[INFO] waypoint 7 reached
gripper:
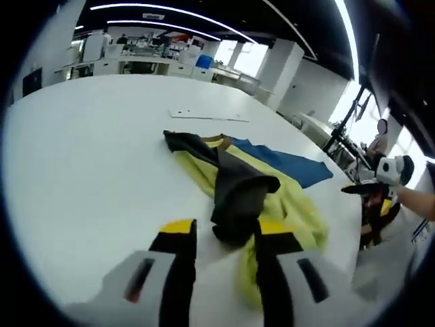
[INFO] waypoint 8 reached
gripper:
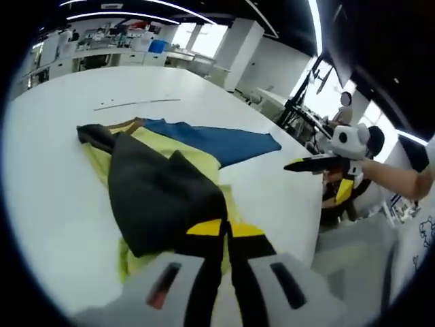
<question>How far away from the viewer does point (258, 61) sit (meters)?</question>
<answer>4.16 meters</answer>
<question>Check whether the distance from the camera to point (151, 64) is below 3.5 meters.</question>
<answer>yep</answer>
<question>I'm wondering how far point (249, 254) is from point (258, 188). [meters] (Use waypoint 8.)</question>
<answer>0.23 meters</answer>
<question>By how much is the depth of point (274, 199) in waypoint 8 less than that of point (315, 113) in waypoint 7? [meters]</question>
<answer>3.65 meters</answer>
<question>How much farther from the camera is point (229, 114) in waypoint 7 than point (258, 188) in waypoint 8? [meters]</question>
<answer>0.22 meters</answer>
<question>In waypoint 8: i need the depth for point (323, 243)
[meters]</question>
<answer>0.21 meters</answer>
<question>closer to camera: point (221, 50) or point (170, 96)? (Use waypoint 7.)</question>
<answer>point (170, 96)</answer>
